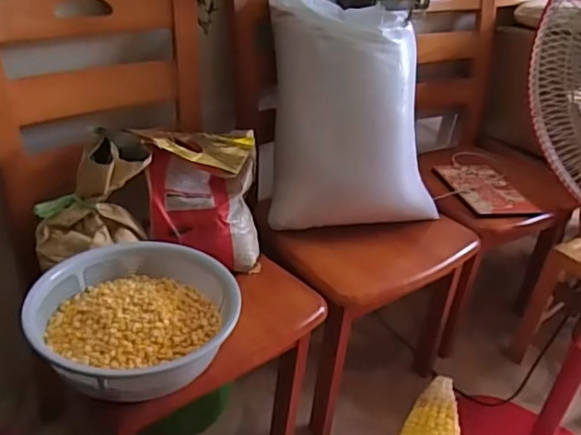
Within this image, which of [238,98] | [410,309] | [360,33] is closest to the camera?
[360,33]

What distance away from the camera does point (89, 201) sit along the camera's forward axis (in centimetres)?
95.2

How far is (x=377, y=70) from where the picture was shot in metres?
1.095

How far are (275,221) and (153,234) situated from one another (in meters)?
0.274

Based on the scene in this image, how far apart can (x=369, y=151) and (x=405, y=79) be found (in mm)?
159

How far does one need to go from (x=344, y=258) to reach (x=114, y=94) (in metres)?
0.540

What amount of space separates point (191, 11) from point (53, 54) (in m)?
0.249

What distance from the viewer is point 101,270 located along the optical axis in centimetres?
95.5

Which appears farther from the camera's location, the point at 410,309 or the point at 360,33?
the point at 410,309

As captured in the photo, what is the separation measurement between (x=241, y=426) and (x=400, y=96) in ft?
2.541

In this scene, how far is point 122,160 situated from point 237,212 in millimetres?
243

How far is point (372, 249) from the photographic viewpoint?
48.16 inches

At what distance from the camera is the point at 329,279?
113.2cm

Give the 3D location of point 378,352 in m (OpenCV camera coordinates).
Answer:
(0.231, 0.352, 1.518)

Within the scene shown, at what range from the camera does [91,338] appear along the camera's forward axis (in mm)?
814

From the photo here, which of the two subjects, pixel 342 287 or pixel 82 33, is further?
pixel 342 287

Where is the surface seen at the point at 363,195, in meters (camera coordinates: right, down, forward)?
(0.145, -0.044, 1.158)

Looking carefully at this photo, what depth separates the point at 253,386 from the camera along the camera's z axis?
1376 mm

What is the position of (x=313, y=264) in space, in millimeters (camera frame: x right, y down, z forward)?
(46, 92, 1149)

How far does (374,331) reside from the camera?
153.1cm

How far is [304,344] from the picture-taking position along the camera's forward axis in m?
1.056

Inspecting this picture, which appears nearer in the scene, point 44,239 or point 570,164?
point 570,164

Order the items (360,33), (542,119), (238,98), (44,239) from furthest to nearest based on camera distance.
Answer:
(238,98)
(360,33)
(44,239)
(542,119)
